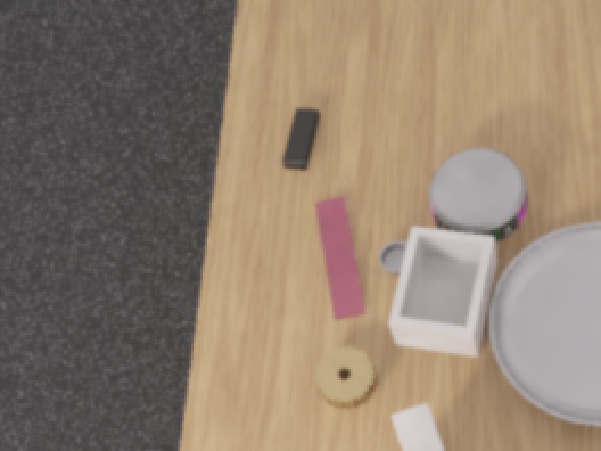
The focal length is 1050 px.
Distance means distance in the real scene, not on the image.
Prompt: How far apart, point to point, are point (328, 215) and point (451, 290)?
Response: about 13.9 centimetres

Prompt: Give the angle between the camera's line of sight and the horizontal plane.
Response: about 59°

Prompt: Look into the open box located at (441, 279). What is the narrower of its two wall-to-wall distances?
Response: about 5.6 centimetres

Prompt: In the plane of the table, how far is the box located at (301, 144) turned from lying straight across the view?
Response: about 77°

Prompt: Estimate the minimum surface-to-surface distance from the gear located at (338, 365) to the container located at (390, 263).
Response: about 7.7 centimetres

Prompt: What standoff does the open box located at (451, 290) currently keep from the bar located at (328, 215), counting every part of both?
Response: about 3.3 centimetres

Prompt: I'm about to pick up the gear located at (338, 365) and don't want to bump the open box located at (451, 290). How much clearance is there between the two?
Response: about 2.7 centimetres

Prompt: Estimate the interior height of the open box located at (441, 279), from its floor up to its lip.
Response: about 3.9 centimetres

